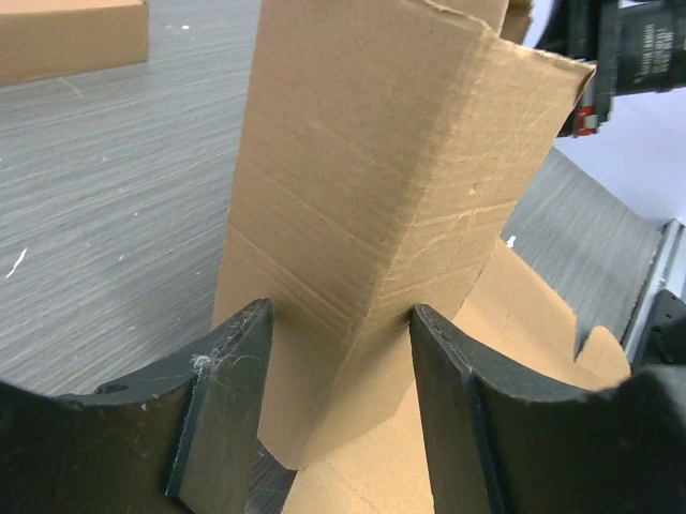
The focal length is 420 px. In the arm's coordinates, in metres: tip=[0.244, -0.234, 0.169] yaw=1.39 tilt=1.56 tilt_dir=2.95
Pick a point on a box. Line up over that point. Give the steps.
Box: pixel (375, 475)
Spot straight below the gripper: (337, 306)
Offset right in the picture ≈ 0.081 m
Offset up in the picture ≈ -0.022 m
Picture right, in the arm's axes = (cos(yaw), sin(yaw)) = (cos(1.39), sin(1.39)) = (0.180, 0.984)
Picture up, in the arm's axes = (-sin(yaw), cos(yaw)) = (-0.984, 0.180)
Move = offset right × picture right + offset up × picture up = 0.081 × (0.180, 0.984) + (-0.022) × (-0.984, 0.180) = (0.036, 0.076) m
Target = tip + move = (0.244, -0.234) + (0.036, 0.076) = (0.280, -0.158) m
Length of the move = √(0.036² + 0.076²) = 0.084 m
Already lined up (within 0.02 m)? 0.084 ≥ 0.02, so no
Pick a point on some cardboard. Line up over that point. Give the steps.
Cardboard: pixel (401, 125)
Spot straight below the gripper: (337, 306)
Offset right in the picture ≈ -0.006 m (as if seen from straight overhead; perspective puts the point's pixel right of the landing spot)
Offset up in the picture ≈ 0.013 m
Picture right, in the arm's axes = (cos(yaw), sin(yaw)) = (cos(1.39), sin(1.39)) = (0.180, 0.984)
Picture up, in the arm's axes = (-sin(yaw), cos(yaw)) = (-0.984, 0.180)
Move = offset right × picture right + offset up × picture up = -0.006 × (0.180, 0.984) + 0.013 × (-0.984, 0.180) = (-0.014, -0.004) m
Target = tip + move = (0.244, -0.234) + (-0.014, -0.004) = (0.230, -0.238) m
Length of the move = √((-0.014)² + (-0.004)²) = 0.015 m
Already lined up (within 0.02 m)? 0.015 < 0.02, so yes
